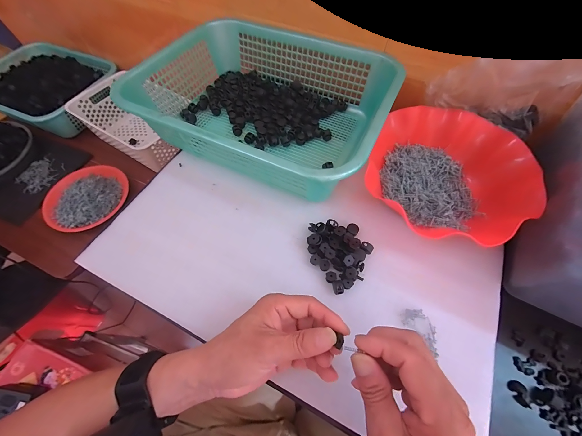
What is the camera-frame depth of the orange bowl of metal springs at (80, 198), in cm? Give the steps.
Edge pixels: (43, 220), (127, 178)
True span parallel to the image plane ≈ 24.1 cm
Span in the image = √((127 - 43)² + (220 - 178)²) = 94 px
Focal length ≈ 250 px
Depth = focal length × true span / span in the image = 250 × 24.1 / 94 = 64.1 cm
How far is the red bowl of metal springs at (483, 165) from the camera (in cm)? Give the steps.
Edge pixels: (363, 177), (543, 177)
True span parallel to the image plane ≈ 26.3 cm
Span in the image = 543 - 363 = 180 px
Depth = focal length × true span / span in the image = 250 × 26.3 / 180 = 36.5 cm
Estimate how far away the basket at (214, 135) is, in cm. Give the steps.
Edge pixels: (128, 70), (364, 164)
True span parallel to the image plane ≈ 43.1 cm
Span in the image = √((364 - 128)² + (164 - 70)²) = 254 px
Depth = focal length × true span / span in the image = 250 × 43.1 / 254 = 42.4 cm
